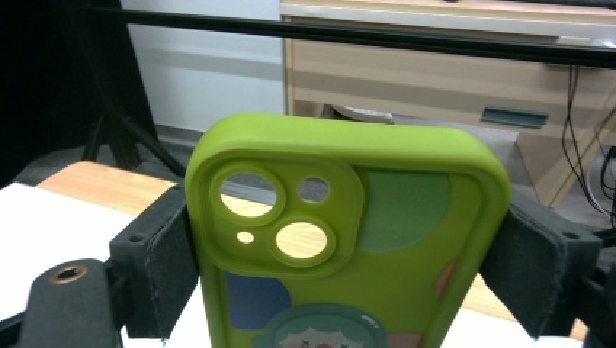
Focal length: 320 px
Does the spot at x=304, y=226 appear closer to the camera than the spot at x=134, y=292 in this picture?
No
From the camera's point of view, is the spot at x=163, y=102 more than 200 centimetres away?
No
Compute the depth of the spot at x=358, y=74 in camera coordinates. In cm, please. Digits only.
128.4
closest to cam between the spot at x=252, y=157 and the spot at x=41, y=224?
spot at x=252, y=157
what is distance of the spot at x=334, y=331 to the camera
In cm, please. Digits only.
9.4
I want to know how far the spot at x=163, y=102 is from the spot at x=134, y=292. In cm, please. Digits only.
180.1
